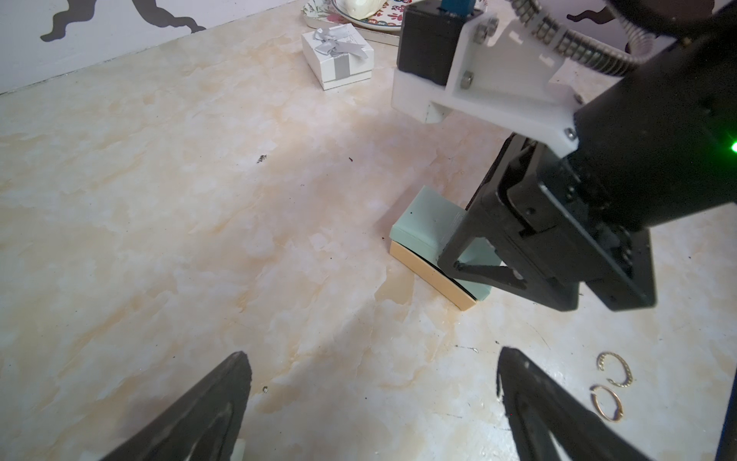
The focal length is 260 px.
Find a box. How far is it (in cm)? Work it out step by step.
Location: (339, 68)
Edges: (332, 27), (346, 83)
Span in the image = √((346 - 332)² + (83 - 27)²) = 58 px
Actual span ≈ 7.4 cm
Distance = focal length · actual span / span in the image = 260 · 7.4 / 58 = 33.2 cm
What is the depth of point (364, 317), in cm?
20.6
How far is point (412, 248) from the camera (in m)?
0.20
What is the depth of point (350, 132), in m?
0.31
